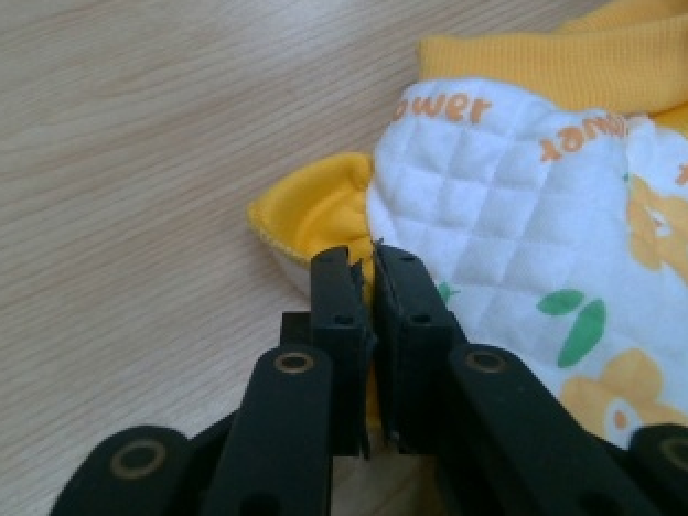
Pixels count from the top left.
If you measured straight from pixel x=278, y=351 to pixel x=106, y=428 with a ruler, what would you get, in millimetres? That's roughly 55 mm.
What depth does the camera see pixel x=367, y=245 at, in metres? About 0.100 m.
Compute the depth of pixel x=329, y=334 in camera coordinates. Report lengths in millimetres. I'd estimate 73 mm.
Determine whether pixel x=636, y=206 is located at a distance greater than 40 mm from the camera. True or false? True
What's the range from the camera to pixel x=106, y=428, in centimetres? About 9.9 cm.
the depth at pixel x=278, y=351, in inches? 2.8 in from the camera.
